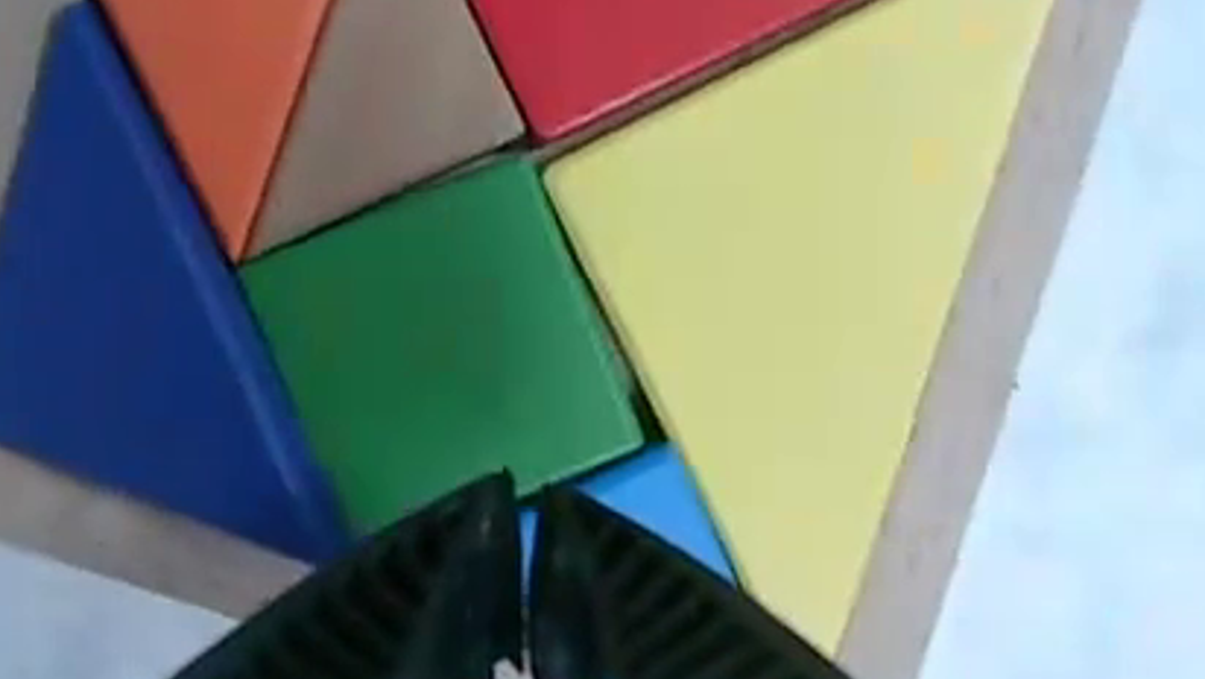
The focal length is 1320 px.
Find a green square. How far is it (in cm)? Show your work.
Location: (437, 340)
Edge pixels: (299, 420), (590, 291)
Span in the image = √((590 − 299)² + (420 − 291)²) = 318 px
Physical span ≈ 3.4 cm
Depth = focal length × physical span / span in the image = 1320 × 3.4 / 318 = 14.1 cm
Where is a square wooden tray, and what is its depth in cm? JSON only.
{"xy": [1104, 59], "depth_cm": 14.6}
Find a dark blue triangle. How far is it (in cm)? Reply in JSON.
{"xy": [127, 308], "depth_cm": 14.0}
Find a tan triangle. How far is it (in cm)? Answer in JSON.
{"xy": [393, 59], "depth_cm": 14.0}
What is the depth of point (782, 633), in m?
0.102
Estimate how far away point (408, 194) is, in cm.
14.1
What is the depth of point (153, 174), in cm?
13.8
